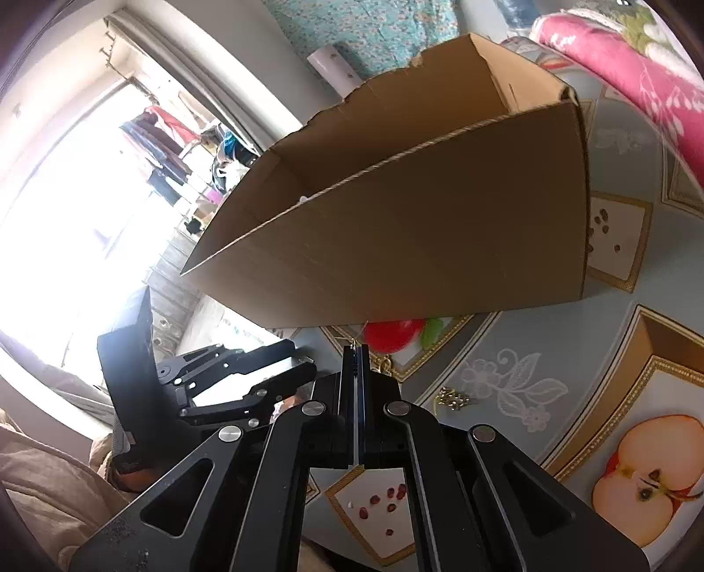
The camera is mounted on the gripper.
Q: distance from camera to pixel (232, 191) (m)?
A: 0.265
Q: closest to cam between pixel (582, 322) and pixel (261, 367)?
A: pixel (582, 322)
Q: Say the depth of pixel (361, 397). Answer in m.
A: 0.088
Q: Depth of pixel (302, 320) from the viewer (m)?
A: 0.217
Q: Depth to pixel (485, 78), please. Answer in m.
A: 0.173
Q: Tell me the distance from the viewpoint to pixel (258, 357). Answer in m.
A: 0.206
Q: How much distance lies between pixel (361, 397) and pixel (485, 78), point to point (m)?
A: 0.271
